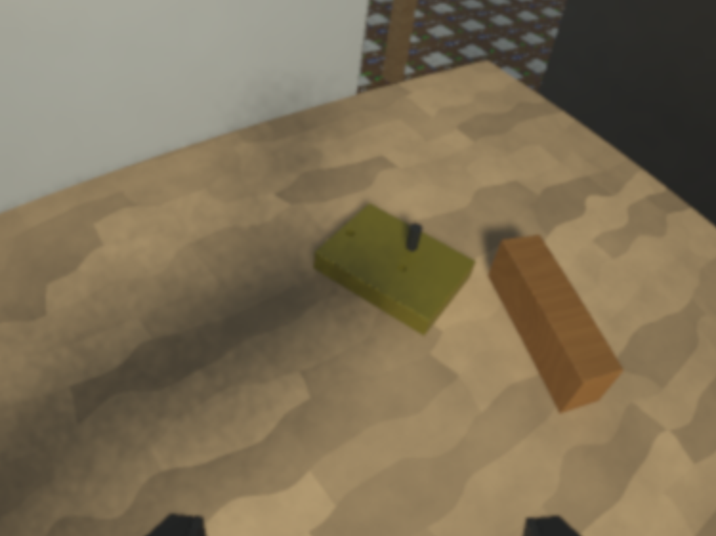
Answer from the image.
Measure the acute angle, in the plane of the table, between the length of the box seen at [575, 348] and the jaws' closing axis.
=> 73°
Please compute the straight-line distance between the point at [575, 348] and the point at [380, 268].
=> 0.152 m
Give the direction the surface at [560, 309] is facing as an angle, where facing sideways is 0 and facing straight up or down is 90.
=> 90°
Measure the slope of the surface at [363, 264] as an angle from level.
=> 0°
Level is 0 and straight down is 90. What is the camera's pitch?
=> 48°
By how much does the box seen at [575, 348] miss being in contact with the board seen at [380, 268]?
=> 0.014 m
